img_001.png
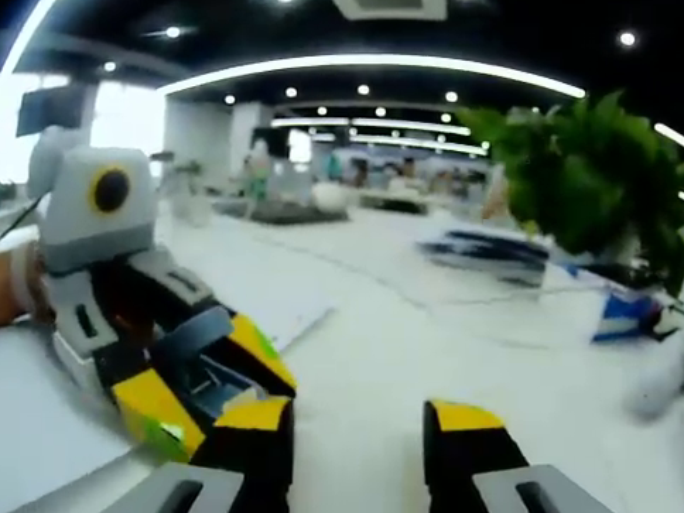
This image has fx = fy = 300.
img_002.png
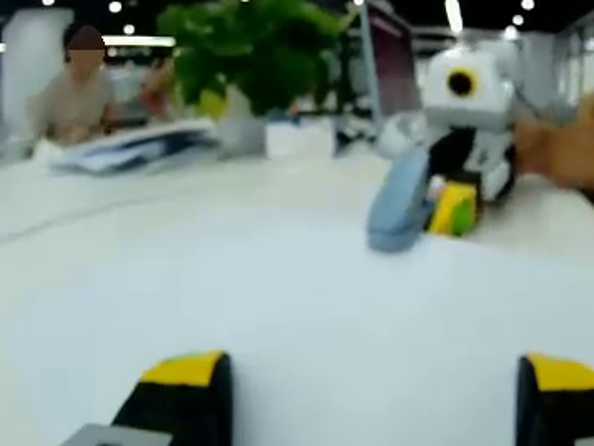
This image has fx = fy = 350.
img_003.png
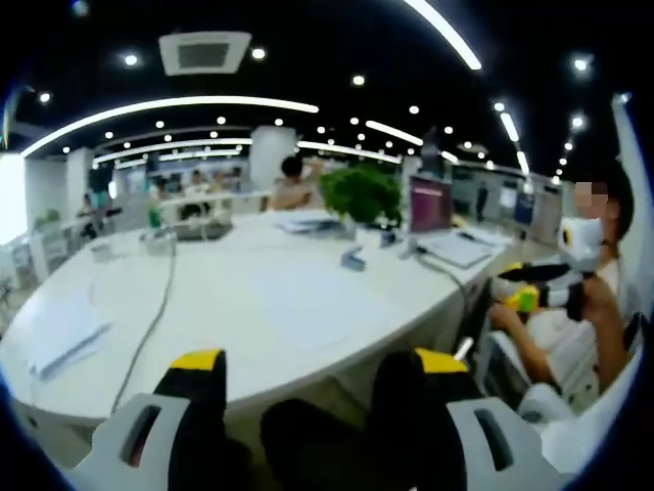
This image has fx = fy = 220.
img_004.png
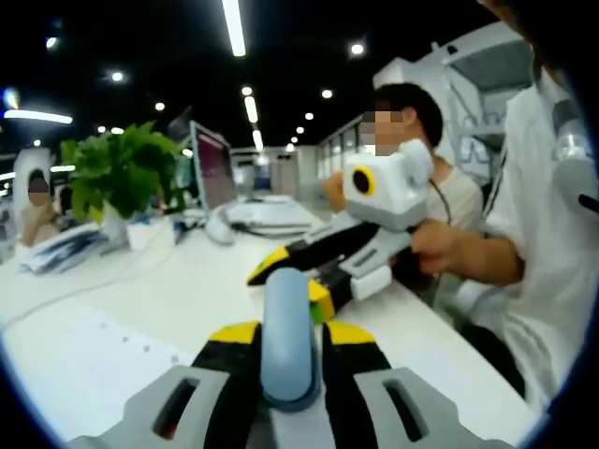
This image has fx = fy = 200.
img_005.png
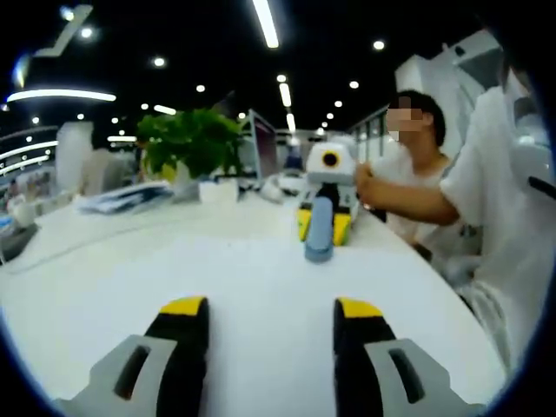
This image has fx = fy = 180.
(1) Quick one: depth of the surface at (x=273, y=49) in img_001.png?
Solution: 3.499 metres
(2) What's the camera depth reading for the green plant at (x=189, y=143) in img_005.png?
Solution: 0.377 metres
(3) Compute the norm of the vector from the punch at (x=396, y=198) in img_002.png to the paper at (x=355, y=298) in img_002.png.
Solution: 0.064 metres
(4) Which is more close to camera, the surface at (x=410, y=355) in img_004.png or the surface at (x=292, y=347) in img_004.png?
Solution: The surface at (x=292, y=347) in img_004.png
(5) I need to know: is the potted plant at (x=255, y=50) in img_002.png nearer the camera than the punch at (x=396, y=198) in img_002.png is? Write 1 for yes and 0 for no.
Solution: 0
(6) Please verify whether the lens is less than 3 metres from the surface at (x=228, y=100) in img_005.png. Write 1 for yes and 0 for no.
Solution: 1
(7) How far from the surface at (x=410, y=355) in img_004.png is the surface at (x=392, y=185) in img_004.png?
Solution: 0.128 metres
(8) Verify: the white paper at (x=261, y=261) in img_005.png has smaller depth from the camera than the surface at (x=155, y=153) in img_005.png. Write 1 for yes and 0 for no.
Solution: 1
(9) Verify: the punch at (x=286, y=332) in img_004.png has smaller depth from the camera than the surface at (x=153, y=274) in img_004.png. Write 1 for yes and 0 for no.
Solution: 1
